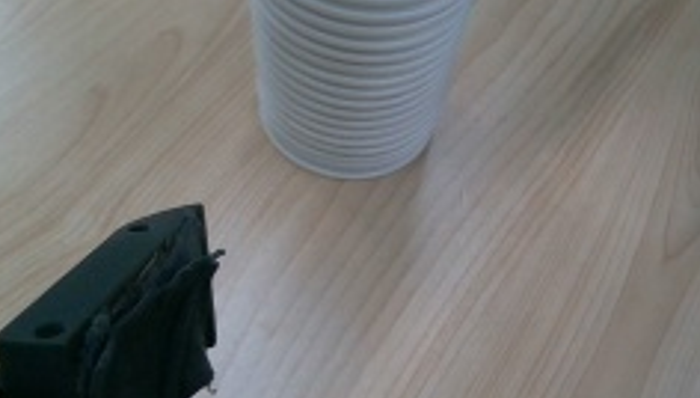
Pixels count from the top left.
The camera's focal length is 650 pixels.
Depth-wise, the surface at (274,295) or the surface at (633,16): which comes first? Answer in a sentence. Measured from the camera, the closer of the surface at (274,295) and the surface at (633,16) is the surface at (274,295).
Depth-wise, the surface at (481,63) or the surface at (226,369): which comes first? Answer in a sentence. Measured from the camera, the closer of the surface at (481,63) and the surface at (226,369) is the surface at (226,369).
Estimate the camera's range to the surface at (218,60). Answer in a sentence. From where the picture was taken, the surface at (218,60) is about 10.9 inches away.
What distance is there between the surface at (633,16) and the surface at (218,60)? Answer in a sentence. The direct distance between the surface at (633,16) and the surface at (218,60) works out to 7.9 inches.
